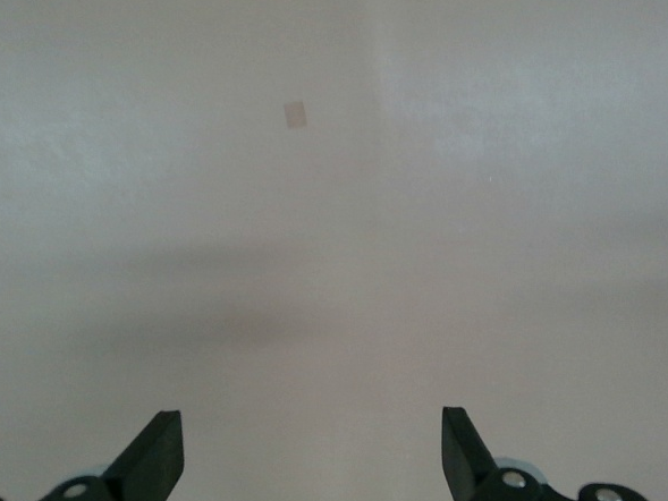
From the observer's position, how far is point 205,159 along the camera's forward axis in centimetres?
54.0

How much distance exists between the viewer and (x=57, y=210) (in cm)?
55.7

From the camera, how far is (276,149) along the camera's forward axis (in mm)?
534

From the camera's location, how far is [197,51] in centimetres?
51.7

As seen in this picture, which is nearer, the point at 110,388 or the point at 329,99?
the point at 329,99

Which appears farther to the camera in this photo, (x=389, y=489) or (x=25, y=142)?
(x=389, y=489)

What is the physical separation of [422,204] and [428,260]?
0.070 meters

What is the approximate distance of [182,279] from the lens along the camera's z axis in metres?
0.568

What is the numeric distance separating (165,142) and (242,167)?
0.323 ft

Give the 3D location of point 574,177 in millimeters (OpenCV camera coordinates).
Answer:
(292, -89, 526)

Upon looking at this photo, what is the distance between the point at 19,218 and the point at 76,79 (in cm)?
18.9

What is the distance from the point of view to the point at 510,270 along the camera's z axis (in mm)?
549

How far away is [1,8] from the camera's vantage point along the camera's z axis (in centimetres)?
51.6

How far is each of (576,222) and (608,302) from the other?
114mm

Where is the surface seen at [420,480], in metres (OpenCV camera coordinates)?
(0.120, 0.321, 0.607)

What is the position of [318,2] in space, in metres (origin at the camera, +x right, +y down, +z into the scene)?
(-0.018, -0.284, 0.502)

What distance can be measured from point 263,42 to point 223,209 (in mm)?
203

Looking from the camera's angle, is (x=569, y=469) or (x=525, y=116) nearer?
(x=525, y=116)

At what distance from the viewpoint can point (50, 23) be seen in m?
0.517

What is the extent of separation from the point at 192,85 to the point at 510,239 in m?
0.430

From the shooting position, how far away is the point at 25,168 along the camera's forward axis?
54.8cm
